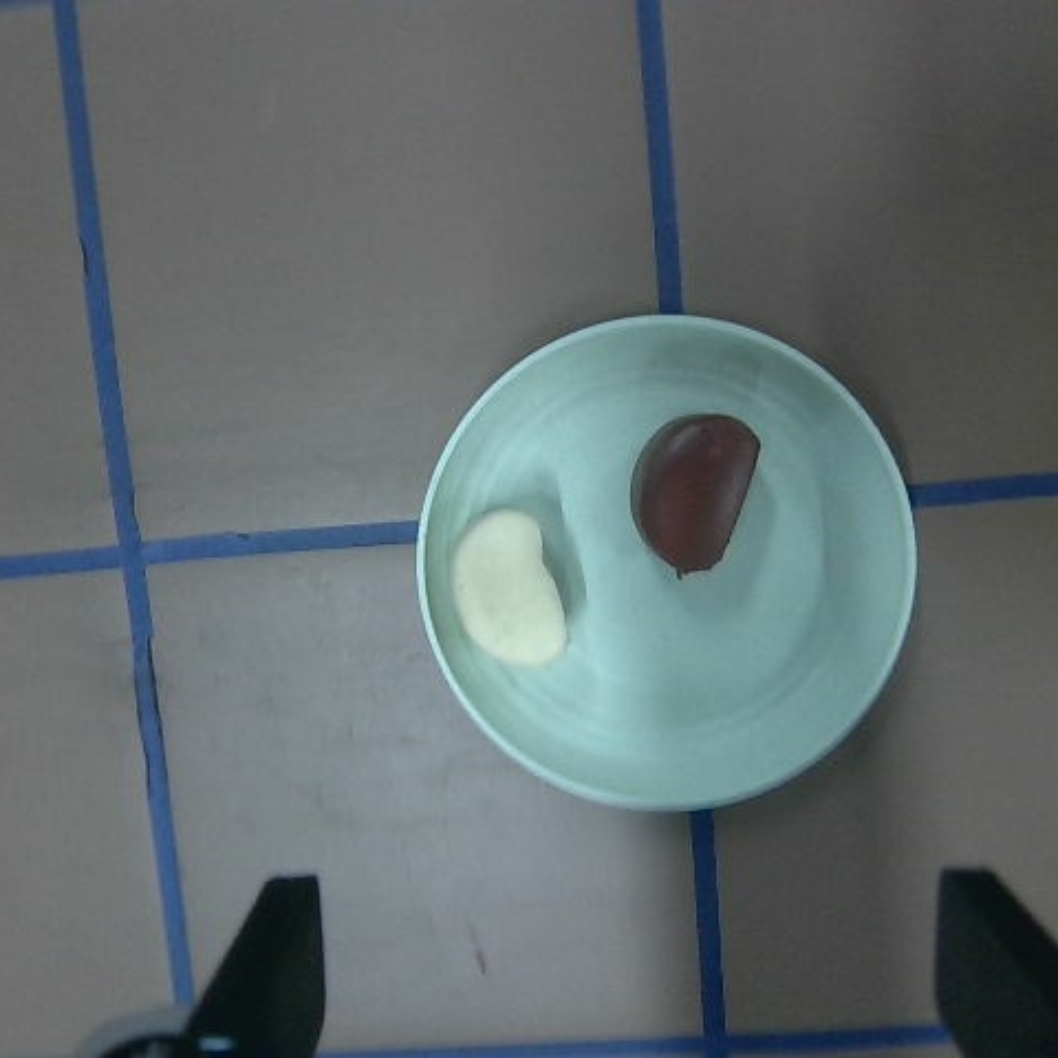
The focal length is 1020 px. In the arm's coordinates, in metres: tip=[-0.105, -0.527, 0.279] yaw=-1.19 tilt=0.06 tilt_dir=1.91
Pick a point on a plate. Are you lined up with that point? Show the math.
Plate: at (697, 688)
Where the gripper would land: (614, 599)
Gap right in the image ≈ 0.036 m
Gap up in the image ≈ -0.039 m
Image right, in the arm's axes = (cos(yaw), sin(yaw)) = (cos(-1.19), sin(-1.19)) = (0.372, -0.928)
Image up, in the arm's axes = (-sin(yaw), cos(yaw)) = (0.928, 0.372)
Move = gap right * image right + gap up * image up = 0.036 * (0.372, -0.928) + (-0.039) * (0.928, 0.372) = (-0.023, -0.048) m
Goal = tip + move = (-0.105, -0.527) + (-0.023, -0.048) = (-0.128, -0.575) m
Distance to move = sqrt((-0.023)^2 + (-0.048)^2) = 0.053 m
Lined up (within 0.02 m)? 0.053 >= 0.02, so no
